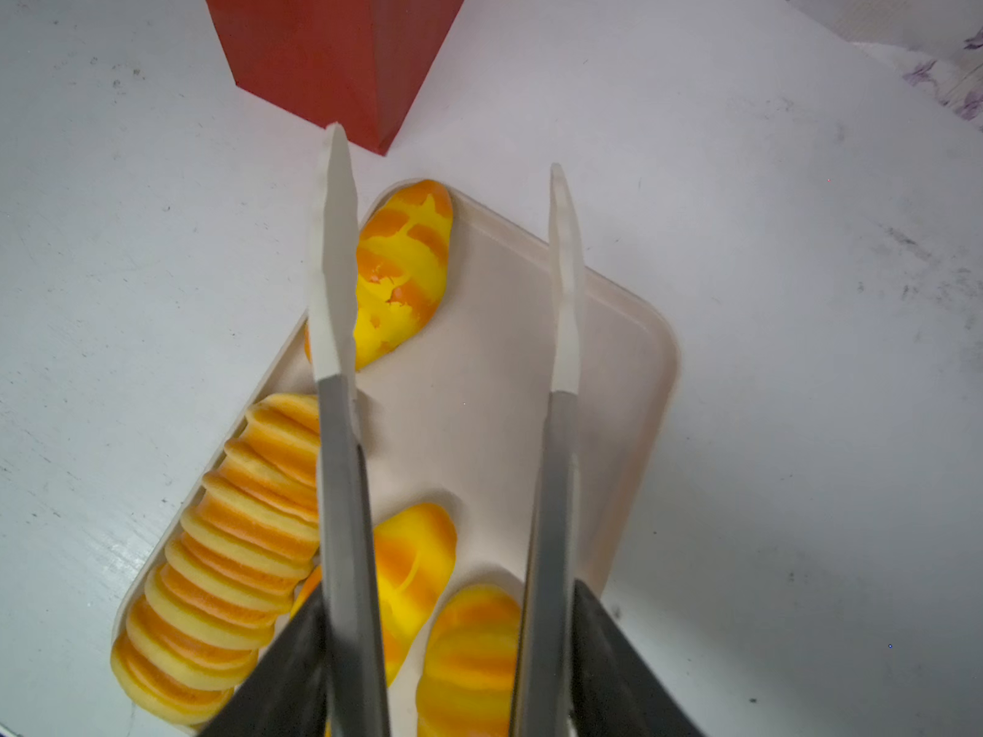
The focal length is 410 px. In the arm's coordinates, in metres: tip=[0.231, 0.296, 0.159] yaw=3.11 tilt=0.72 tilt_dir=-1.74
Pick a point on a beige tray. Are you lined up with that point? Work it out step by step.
Beige tray: at (617, 382)
Where the gripper would land, going straight down: (416, 533)
Error right in the image ≈ 0.132 m
Error up in the image ≈ 0.085 m
Image right, in the arm's axes = (cos(yaw), sin(yaw)) = (cos(3.11), sin(3.11)) = (-1.000, 0.032)
Image up, in the arm's axes = (-sin(yaw), cos(yaw)) = (-0.032, -1.000)
Move = error right × image right + error up × image up = 0.132 × (-1.000, 0.032) + 0.085 × (-0.032, -1.000) = (-0.135, -0.081) m
New position = tip + move = (0.231, 0.296) + (-0.135, -0.081) = (0.096, 0.215) m
Distance to move = √((-0.135)² + (-0.081)²) = 0.157 m
Lined up (within 0.02 m)? 0.157 ≥ 0.02, so no
